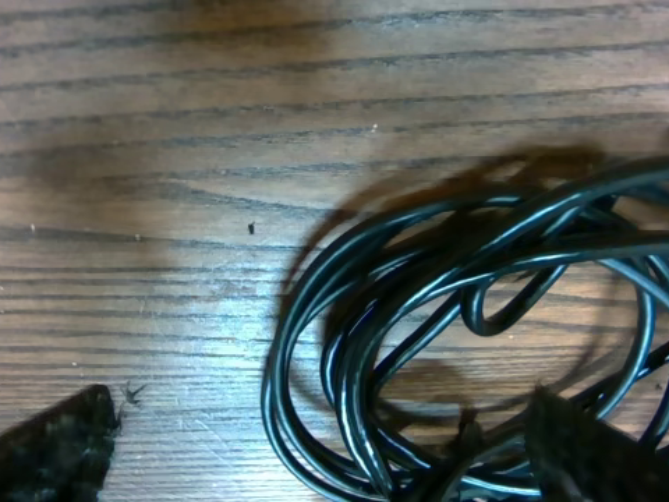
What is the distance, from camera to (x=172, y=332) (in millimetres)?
123

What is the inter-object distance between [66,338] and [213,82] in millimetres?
80

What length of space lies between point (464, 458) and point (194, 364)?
0.270 ft

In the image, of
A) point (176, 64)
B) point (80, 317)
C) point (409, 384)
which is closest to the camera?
point (176, 64)

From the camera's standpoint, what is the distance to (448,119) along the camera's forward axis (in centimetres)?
10.4

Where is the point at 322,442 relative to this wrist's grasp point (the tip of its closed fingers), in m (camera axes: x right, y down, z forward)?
(-0.001, 0.029, 0.053)

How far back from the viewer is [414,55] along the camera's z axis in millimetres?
97

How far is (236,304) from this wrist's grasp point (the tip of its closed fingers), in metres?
0.040

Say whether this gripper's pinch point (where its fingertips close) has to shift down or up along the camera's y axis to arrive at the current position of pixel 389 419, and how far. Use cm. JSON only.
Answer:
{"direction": "down", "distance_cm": 2.1}

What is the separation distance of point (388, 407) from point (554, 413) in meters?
0.067

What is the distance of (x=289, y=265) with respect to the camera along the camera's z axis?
11.7 centimetres

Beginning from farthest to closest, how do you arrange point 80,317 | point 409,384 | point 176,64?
point 409,384 → point 80,317 → point 176,64

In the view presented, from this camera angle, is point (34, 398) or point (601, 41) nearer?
point (601, 41)

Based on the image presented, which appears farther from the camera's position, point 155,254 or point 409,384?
point 409,384

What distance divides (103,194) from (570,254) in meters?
0.105

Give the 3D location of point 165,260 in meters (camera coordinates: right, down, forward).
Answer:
(-0.043, 0.002, 0.113)

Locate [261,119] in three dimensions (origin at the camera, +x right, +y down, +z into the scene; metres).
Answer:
(-0.016, -0.029, 0.100)

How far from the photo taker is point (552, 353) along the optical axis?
0.460 feet

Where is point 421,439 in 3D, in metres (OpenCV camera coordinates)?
(0.029, 0.064, 0.153)

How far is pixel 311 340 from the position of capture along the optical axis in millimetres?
129

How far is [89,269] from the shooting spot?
113mm

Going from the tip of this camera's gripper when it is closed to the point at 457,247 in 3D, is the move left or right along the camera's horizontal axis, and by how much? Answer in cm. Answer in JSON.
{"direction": "right", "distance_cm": 3.0}

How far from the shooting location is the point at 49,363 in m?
0.124

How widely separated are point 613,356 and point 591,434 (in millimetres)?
82

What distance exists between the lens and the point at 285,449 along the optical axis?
0.449 ft

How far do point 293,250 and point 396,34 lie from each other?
55mm

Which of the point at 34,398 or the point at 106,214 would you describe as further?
the point at 34,398
